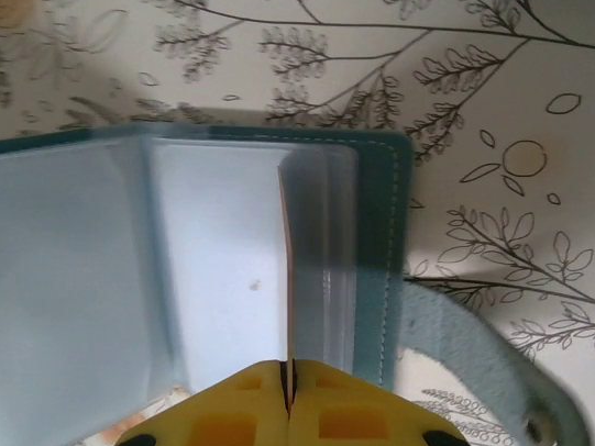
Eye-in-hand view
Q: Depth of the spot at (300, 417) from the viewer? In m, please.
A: Approximately 0.068 metres
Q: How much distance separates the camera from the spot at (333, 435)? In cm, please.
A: Approximately 7.4 centimetres
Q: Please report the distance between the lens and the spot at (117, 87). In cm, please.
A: Approximately 13.6 centimetres
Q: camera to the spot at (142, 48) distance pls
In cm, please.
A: Approximately 12.7 centimetres
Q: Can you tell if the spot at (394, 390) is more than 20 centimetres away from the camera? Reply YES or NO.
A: NO
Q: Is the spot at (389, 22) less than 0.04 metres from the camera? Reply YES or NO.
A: NO
